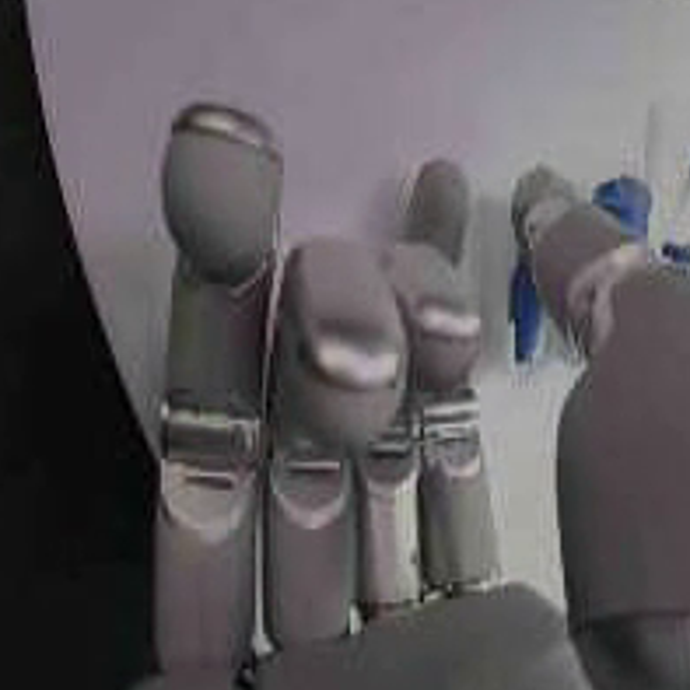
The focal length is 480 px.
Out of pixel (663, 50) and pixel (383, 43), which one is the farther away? pixel (663, 50)
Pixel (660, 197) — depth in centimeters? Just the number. 20.5
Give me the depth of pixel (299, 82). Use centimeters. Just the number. 10.7
